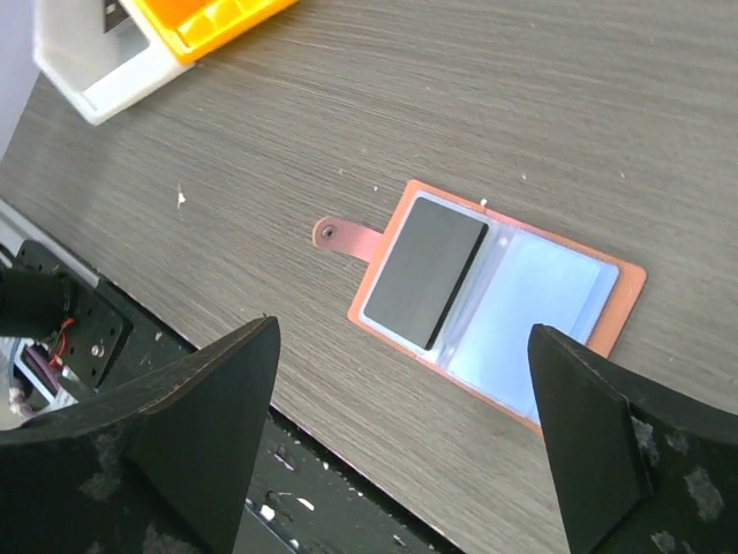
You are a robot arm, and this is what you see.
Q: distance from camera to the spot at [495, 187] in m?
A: Approximately 0.31 m
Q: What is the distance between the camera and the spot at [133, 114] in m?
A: Approximately 0.51 m
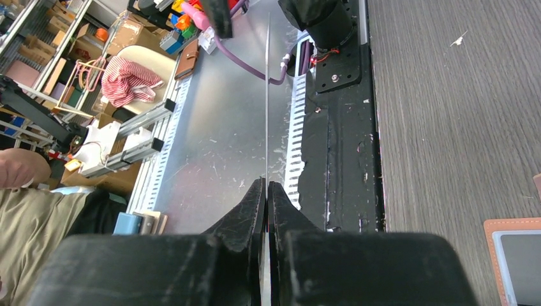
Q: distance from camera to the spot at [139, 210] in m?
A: Approximately 0.62 m
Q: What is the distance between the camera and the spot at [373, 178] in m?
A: Approximately 0.32 m
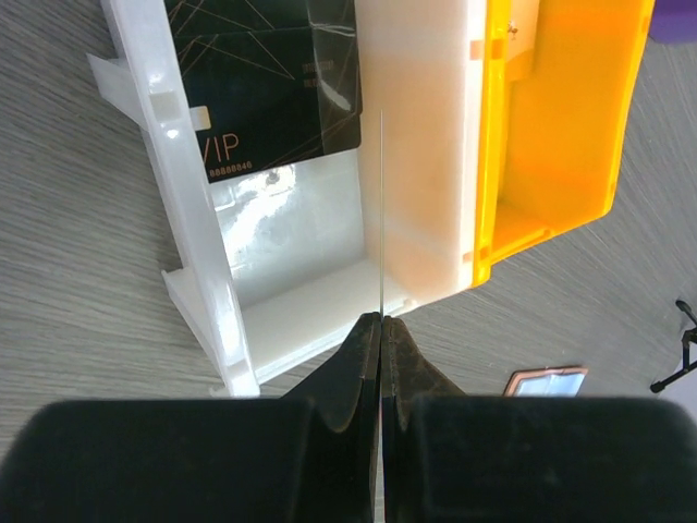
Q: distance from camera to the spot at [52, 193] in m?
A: Approximately 0.19 m
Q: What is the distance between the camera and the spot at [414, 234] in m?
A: Approximately 0.23 m
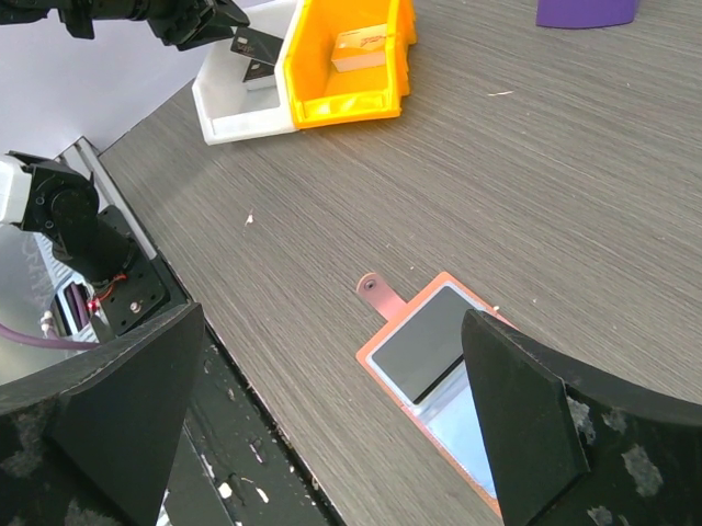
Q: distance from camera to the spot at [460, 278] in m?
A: Approximately 0.40 m
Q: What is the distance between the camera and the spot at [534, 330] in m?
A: Approximately 0.36 m
